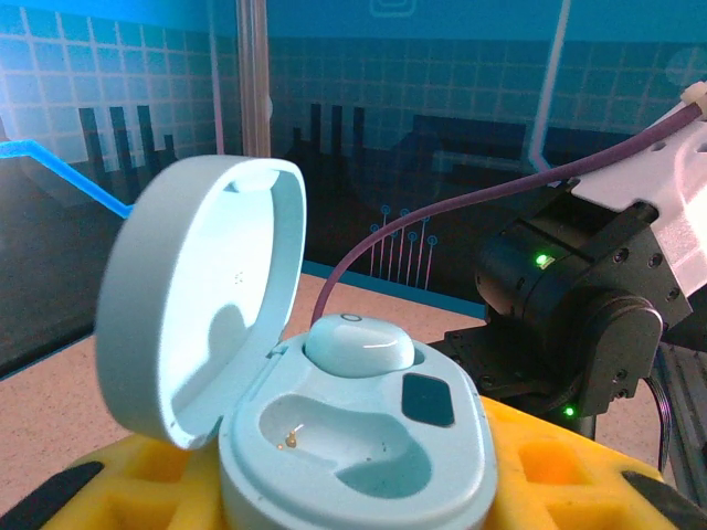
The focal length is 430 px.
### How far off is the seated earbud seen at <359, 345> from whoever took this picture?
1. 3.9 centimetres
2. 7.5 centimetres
2

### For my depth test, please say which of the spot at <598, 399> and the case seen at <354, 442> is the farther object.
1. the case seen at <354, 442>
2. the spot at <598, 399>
2

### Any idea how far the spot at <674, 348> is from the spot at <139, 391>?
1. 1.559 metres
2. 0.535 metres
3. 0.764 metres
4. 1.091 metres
3

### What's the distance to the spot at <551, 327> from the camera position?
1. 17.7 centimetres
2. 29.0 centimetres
1

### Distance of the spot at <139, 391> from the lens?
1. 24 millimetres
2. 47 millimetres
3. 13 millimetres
2

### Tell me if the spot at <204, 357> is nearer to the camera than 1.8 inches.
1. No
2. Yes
1

